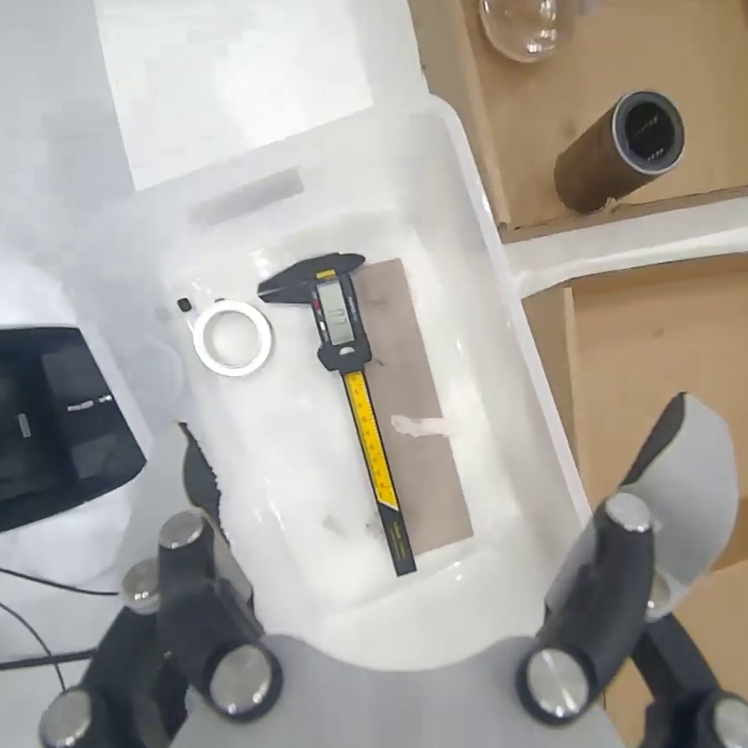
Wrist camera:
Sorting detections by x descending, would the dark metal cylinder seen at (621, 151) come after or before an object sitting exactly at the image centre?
before

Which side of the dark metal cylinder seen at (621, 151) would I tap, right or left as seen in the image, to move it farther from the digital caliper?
left

